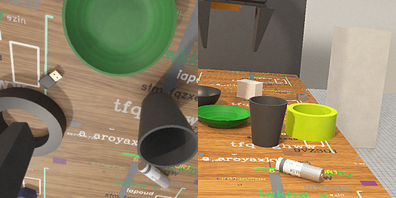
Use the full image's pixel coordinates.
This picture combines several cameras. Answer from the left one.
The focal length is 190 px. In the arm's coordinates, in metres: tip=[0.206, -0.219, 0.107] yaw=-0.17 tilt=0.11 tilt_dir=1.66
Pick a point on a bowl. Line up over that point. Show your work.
Bowl: pixel (119, 33)
Going straight down, the gripper lands at: (122, 39)
Gap right in the image ≈ -0.003 m
Gap up in the image ≈ 0.007 m
Image right, in the arm's axes = (cos(yaw), sin(yaw)) = (cos(-0.17), sin(-0.17)) = (0.986, -0.169)
Image up, in the arm's axes = (-sin(yaw), cos(yaw)) = (0.169, 0.986)
Move = gap right * image right + gap up * image up = -0.003 * (0.986, -0.169) + 0.007 * (0.169, 0.986) = (-0.002, 0.007) m
New position = tip + move = (0.206, -0.219) + (-0.002, 0.007) = (0.204, -0.212) m
Length of the move = sqrt((-0.002)^2 + 0.007^2) = 0.007 m
Lined up to begin with (within 0.02 m)? 0.007 < 0.02, so yes
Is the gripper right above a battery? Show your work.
Battery: pixel (154, 174)
Going straight down, the gripper lands at: (122, 39)
Gap right in the image ≈ 0.056 m
Gap up in the image ≈ -0.230 m
Image right, in the arm's axes = (cos(yaw), sin(yaw)) = (cos(-0.17), sin(-0.17)) = (0.986, -0.169)
Image up, in the arm's axes = (-sin(yaw), cos(yaw)) = (0.169, 0.986)
Move = gap right * image right + gap up * image up = 0.056 * (0.986, -0.169) + (-0.230) * (0.169, 0.986) = (0.016, -0.236) m
New position = tip + move = (0.206, -0.219) + (0.016, -0.236) = (0.222, -0.455) m
Length of the move = sqrt(0.016^2 + (-0.236)^2) = 0.237 m
Lined up (within 0.02 m)? 0.237 >= 0.02, so no
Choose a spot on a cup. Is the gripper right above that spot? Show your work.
Cup: pixel (165, 139)
Going straight down, the gripper lands at: (122, 39)
Gap right in the image ≈ 0.057 m
Gap up in the image ≈ -0.121 m
Image right, in the arm's axes = (cos(yaw), sin(yaw)) = (cos(-0.17), sin(-0.17)) = (0.986, -0.169)
Image up, in the arm's axes = (-sin(yaw), cos(yaw)) = (0.169, 0.986)
Move = gap right * image right + gap up * image up = 0.057 * (0.986, -0.169) + (-0.121) * (0.169, 0.986) = (0.036, -0.129) m
New position = tip + move = (0.206, -0.219) + (0.036, -0.129) = (0.242, -0.348) m
Length of the move = sqrt(0.036^2 + (-0.129)^2) = 0.134 m
Lined up (within 0.02 m)? 0.134 >= 0.02, so no
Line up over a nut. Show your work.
Nut: pixel (27, 193)
Going straight down, the gripper lands at: (122, 39)
Gap right in the image ≈ -0.191 m
Gap up in the image ≈ -0.307 m
Image right, in the arm's axes = (cos(yaw), sin(yaw)) = (cos(-0.17), sin(-0.17)) = (0.986, -0.169)
Image up, in the arm's axes = (-sin(yaw), cos(yaw)) = (0.169, 0.986)
Move = gap right * image right + gap up * image up = -0.191 * (0.986, -0.169) + (-0.307) * (0.169, 0.986) = (-0.240, -0.270) m
New position = tip + move = (0.206, -0.219) + (-0.240, -0.270) = (-0.034, -0.489) m
Length of the move = sqrt((-0.240)^2 + (-0.270)^2) = 0.361 m
Lined up to begin with (within 0.02 m)? 0.361 >= 0.02, so no
